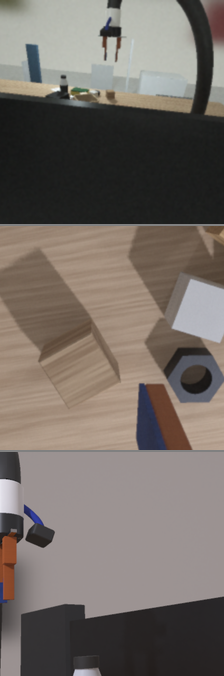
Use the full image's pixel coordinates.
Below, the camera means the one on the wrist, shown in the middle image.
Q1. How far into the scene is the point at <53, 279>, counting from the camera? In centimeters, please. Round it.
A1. Roughly 32 centimeters

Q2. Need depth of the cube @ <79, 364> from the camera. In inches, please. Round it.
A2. Roughly 12 inches

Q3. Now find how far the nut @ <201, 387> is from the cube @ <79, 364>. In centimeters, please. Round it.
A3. Roughly 10 centimeters

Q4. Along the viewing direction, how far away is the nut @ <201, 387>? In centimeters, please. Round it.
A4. Roughly 34 centimeters

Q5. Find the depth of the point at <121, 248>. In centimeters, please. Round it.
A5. Roughly 32 centimeters

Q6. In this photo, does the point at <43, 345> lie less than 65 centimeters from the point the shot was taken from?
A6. Yes

